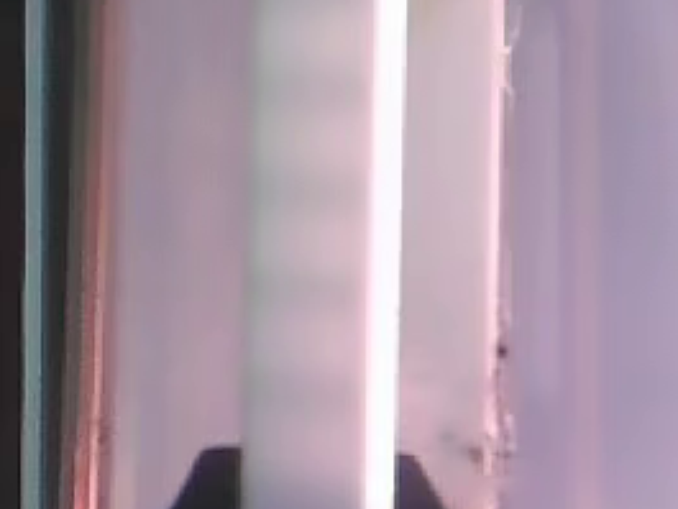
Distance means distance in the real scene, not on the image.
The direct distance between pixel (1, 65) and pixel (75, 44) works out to 22 mm.
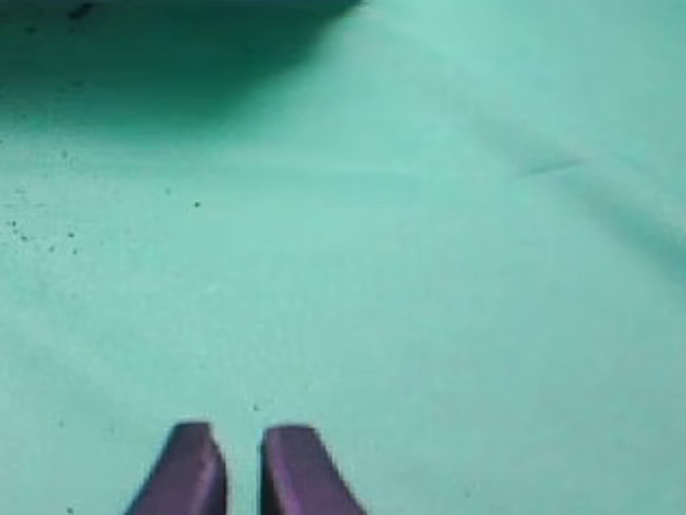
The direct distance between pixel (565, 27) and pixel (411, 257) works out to 174 mm.
